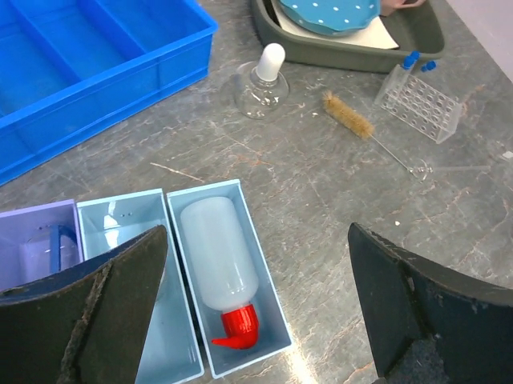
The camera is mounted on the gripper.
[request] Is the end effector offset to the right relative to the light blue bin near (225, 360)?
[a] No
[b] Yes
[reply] b
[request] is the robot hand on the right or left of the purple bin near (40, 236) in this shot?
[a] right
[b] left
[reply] a
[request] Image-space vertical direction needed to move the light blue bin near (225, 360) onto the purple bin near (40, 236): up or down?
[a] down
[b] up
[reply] b
